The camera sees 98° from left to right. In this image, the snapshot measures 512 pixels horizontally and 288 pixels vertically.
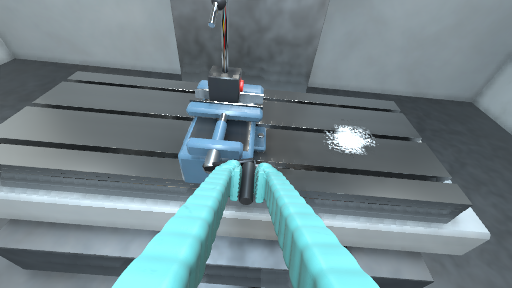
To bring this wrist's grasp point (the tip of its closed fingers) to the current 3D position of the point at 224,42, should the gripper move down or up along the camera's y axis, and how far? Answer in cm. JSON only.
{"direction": "up", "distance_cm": 22.6}

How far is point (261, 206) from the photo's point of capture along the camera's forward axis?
47.5 centimetres

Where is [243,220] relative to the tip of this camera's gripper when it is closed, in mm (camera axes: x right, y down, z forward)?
(-16, 115, 180)

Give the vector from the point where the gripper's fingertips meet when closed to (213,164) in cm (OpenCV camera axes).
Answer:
(-5.1, -1.8, 2.8)

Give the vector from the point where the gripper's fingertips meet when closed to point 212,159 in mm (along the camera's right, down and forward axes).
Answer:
(-54, -25, 36)

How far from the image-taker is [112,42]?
131.4 cm

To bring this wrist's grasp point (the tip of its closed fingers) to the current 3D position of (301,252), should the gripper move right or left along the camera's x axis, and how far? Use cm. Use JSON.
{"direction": "right", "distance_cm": 3.4}

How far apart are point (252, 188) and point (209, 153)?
0.098 meters

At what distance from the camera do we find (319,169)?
49.7cm

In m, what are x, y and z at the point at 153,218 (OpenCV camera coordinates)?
(-0.224, 0.163, 0.490)

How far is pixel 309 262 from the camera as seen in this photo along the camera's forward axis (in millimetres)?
100

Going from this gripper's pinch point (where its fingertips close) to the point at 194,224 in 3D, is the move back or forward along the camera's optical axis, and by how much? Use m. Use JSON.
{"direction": "back", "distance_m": 0.181}

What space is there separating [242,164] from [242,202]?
0.198 feet

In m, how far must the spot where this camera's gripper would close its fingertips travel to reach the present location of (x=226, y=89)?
0.209

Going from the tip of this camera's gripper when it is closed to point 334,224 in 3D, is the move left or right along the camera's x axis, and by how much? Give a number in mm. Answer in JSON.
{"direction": "right", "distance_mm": 179}

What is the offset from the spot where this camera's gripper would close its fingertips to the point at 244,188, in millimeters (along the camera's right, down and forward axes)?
(-4, 8, -16)

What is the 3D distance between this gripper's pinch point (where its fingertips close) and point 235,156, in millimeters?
72

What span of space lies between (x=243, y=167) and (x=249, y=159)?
0.015 metres

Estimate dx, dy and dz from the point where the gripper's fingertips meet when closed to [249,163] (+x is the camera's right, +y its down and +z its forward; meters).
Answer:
(0.002, -0.021, 0.015)

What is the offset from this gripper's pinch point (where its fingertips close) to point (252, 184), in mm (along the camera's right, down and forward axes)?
(6, 4, -8)
